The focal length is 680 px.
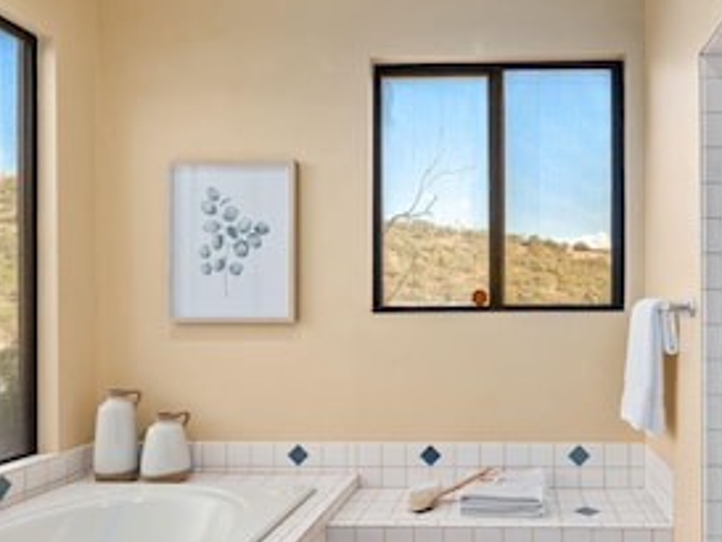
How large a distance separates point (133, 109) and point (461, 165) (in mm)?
1345

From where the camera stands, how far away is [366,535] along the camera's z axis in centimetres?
230

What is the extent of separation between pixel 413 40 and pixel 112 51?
1230 millimetres

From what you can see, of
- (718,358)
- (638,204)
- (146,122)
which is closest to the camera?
(718,358)

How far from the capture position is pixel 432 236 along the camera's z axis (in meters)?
2.78

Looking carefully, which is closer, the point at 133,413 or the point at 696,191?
the point at 696,191

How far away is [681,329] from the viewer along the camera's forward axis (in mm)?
1954

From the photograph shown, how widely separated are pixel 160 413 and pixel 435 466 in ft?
3.69

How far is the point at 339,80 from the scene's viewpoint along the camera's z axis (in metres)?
2.80

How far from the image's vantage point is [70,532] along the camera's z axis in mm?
2436

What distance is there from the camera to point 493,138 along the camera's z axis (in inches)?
108

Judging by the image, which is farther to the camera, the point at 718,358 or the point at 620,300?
the point at 620,300

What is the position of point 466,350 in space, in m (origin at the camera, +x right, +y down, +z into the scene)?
(0.45, 0.32, 2.67)

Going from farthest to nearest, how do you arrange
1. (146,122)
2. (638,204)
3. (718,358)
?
1. (146,122)
2. (638,204)
3. (718,358)

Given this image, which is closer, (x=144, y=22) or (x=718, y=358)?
(x=718, y=358)

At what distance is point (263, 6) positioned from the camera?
2.88 m

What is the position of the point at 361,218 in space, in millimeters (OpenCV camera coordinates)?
(34, -209, 2776)

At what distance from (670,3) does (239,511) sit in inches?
86.6

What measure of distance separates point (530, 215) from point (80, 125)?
1.80 m

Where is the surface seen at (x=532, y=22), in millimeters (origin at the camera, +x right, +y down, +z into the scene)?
(703, -985, 2621)

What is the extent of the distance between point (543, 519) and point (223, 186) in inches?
70.1

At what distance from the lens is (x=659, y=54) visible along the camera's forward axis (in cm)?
225

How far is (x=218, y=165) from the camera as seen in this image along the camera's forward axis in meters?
2.89
